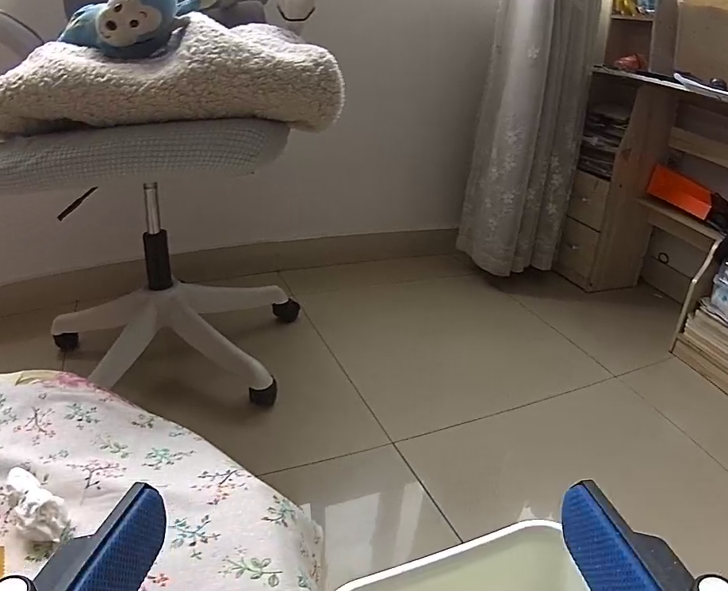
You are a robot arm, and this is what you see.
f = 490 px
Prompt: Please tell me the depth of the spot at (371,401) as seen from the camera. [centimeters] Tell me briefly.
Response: 90.4 cm, roughly.

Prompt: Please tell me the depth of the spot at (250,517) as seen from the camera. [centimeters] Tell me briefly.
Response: 34.1 cm, roughly.

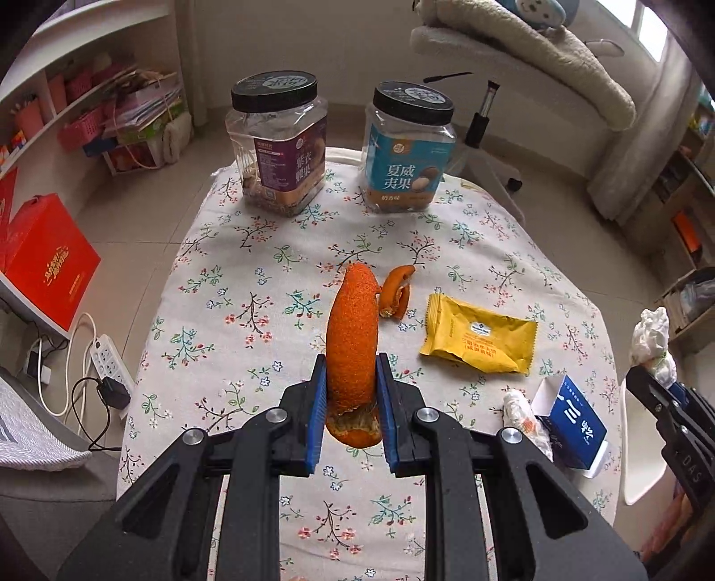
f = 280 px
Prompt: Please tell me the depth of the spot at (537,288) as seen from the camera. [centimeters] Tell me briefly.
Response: 31.6 cm, roughly.

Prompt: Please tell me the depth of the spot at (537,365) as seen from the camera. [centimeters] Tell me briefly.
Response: 26.0 cm, roughly.

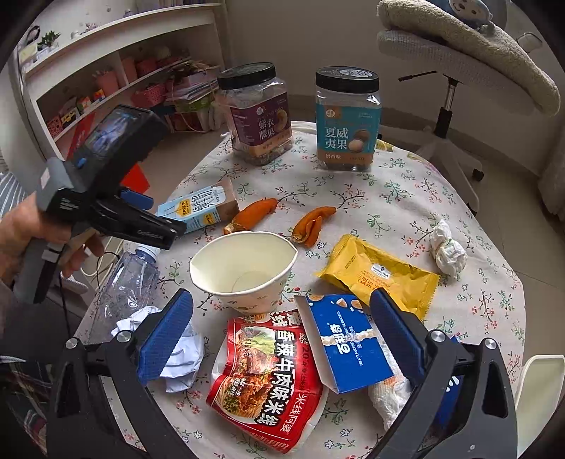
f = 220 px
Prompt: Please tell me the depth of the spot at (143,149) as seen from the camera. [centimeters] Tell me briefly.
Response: 13.6 cm, roughly.

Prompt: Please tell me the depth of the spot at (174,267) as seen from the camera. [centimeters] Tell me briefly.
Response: 25.8 cm, roughly.

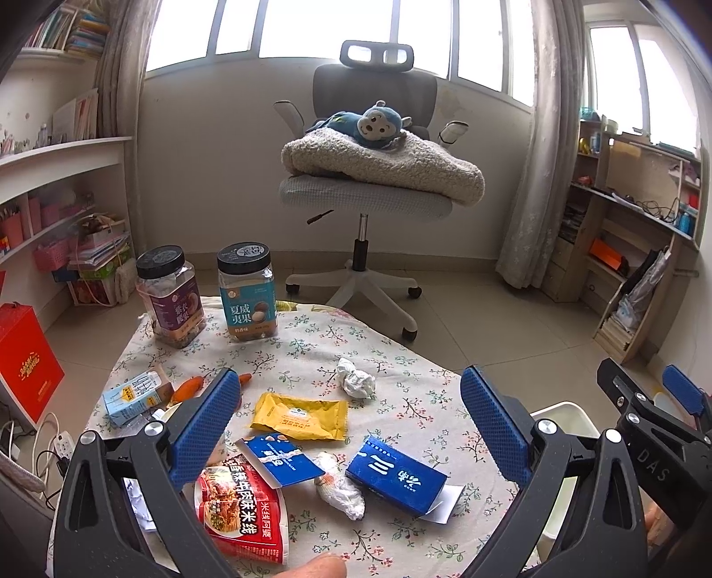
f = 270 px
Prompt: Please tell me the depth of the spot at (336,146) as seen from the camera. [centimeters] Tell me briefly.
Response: 62.1 cm, roughly.

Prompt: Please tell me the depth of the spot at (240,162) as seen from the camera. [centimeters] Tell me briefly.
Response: 109.0 cm, roughly.

